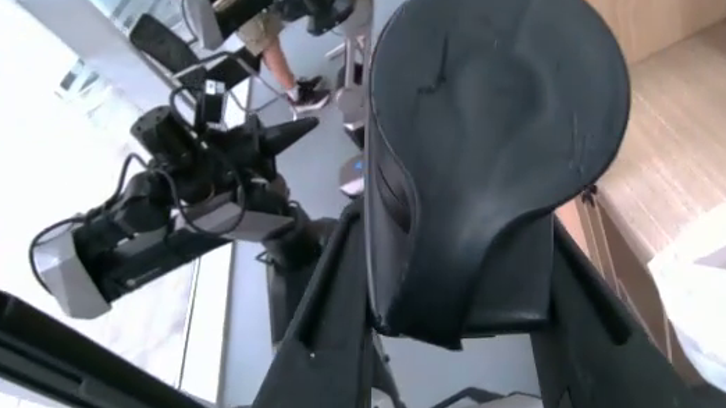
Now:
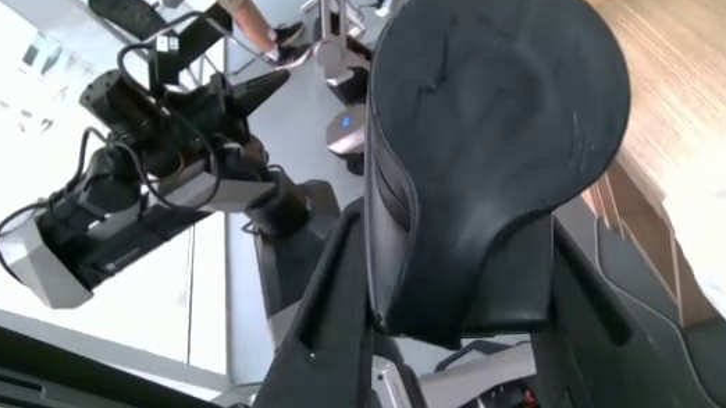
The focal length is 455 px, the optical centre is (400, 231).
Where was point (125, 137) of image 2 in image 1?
[165, 165]
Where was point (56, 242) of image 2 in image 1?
[87, 255]
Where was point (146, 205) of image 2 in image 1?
[173, 228]
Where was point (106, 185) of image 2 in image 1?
[141, 207]
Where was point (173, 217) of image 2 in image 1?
[196, 242]
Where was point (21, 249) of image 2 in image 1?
[54, 259]
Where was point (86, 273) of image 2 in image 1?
[109, 286]
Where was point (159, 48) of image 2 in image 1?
[207, 91]
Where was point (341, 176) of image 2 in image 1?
hidden
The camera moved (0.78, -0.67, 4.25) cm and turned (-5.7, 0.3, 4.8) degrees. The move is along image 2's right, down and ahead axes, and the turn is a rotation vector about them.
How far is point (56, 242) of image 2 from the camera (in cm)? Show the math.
Same point in image 1: (87, 255)
Lens distortion: small
Corrected for the turn = (87, 255) rotated by (5.7, -0.3, -4.8) degrees = (86, 236)
Shift in x = 86 − 56 = 30 px
Pixels from centre = 86 − 400 = -314 px
Depth = (focal length × move right − pixels from centre × move ahead) ÷ shift = (455 × 0.78 − (-314) × 4.25) ÷ 30 = (354.9 − (-1334.5)) ÷ 30 = 1689.4 ÷ 30 = 56.3 cm
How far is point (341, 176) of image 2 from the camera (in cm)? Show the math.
Same point in image 1: hidden, so can't triangulate
Estimated depth ≈ 196.1 cm
